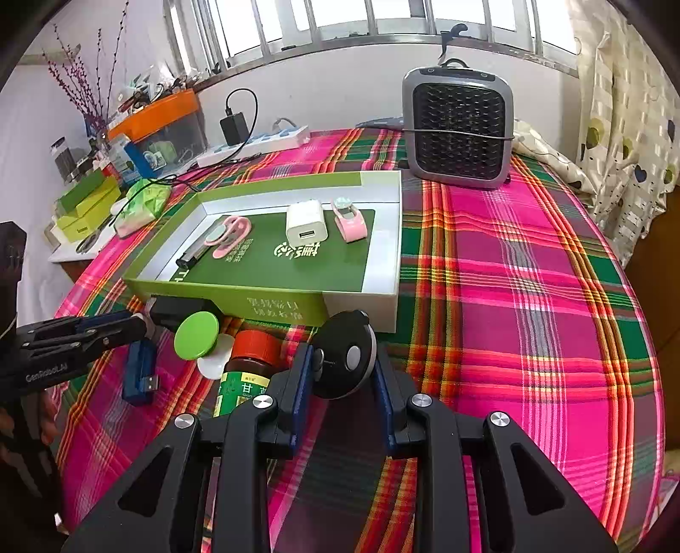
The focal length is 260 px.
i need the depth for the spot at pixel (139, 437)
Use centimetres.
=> It's about 11.8 cm away.
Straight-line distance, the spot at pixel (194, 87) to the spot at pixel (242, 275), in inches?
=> About 29.2 in apart.
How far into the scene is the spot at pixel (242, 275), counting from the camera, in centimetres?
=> 20.5 cm from the camera.
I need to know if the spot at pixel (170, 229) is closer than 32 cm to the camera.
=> yes
